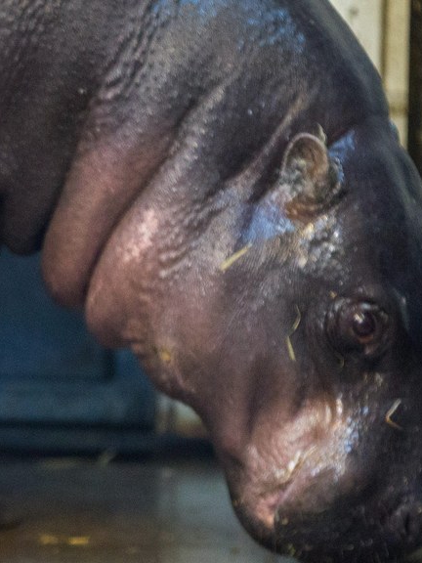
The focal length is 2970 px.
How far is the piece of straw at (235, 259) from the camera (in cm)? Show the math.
Edges: (220, 269), (251, 243)
Real size: about 9.8 cm
Size in the image = sqrt((251 - 220)^2 + (269 - 243)^2) = 40 px
Distance from the camera = focal length * real size / size in the image = 2970 * 9.8 / 40 = 727.7 cm
